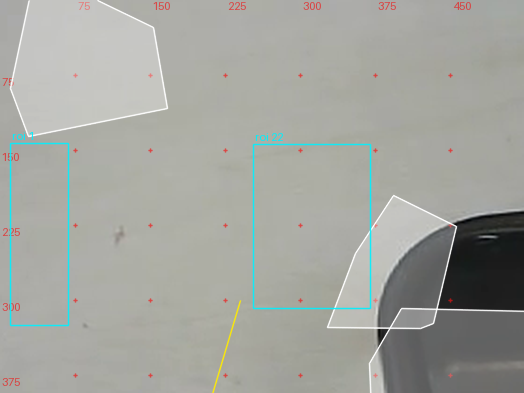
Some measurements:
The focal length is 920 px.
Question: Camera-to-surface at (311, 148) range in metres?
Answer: It's roughly 0.369 metres from the lens.

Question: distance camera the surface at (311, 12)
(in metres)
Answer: It's about 0.416 metres away.

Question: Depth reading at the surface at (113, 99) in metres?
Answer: Roughly 0.381 metres from the viewpoint.

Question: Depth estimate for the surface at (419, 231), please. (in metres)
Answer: The camera is 0.347 metres from the surface at (419, 231).

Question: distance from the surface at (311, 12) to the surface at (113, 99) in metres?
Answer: Estimated: 0.100 metres.

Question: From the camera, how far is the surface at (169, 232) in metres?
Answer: Looks like 0.342 metres.

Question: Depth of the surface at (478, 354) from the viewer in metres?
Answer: Roughly 0.313 metres.

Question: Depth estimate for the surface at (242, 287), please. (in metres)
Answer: About 0.329 metres from the camera.

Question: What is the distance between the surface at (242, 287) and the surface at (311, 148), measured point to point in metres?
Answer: About 0.070 metres.

